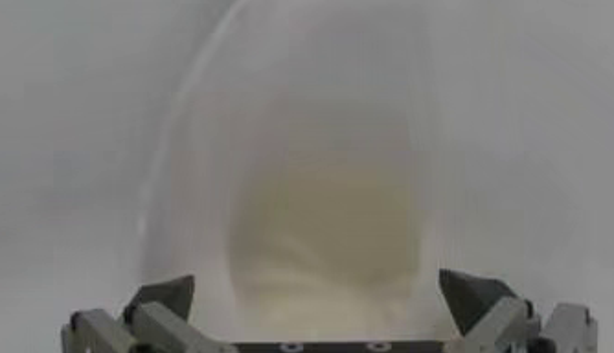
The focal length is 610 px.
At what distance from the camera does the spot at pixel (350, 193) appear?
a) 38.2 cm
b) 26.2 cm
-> b
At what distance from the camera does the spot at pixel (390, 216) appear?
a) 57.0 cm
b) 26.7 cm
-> b
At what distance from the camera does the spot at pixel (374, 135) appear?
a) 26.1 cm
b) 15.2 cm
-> a
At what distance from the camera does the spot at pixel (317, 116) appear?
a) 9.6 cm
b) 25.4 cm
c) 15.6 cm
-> b
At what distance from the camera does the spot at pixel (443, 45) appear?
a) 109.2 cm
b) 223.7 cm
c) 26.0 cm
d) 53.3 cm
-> c
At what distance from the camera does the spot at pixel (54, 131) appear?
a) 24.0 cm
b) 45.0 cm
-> a
